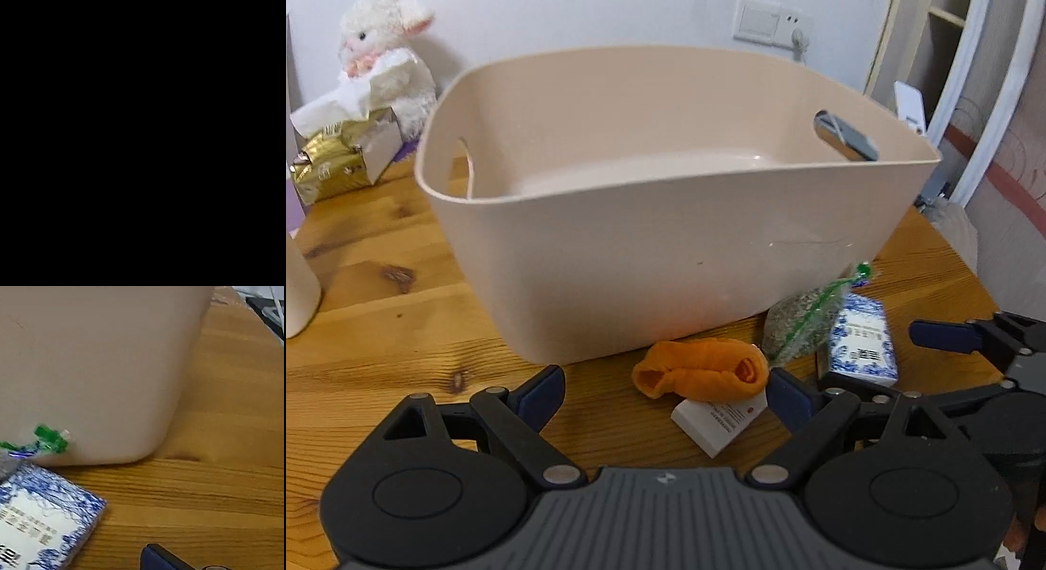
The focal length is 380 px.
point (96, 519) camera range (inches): 6.8
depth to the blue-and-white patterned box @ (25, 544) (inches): 5.7
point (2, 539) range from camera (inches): 5.6
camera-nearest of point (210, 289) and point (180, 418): point (210, 289)
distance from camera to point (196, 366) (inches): 12.9
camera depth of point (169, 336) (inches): 6.2
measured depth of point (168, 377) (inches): 6.9
